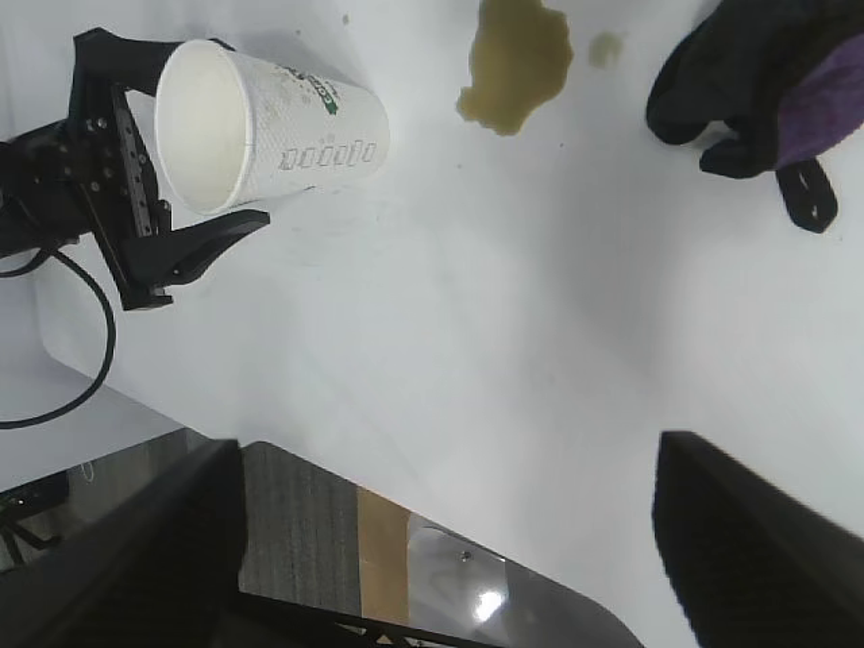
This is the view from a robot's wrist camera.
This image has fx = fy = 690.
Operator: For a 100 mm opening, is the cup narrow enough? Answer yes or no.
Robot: yes
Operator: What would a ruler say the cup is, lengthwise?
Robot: 120 mm
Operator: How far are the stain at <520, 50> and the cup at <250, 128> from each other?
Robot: 145 mm
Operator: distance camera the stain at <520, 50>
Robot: 364 mm
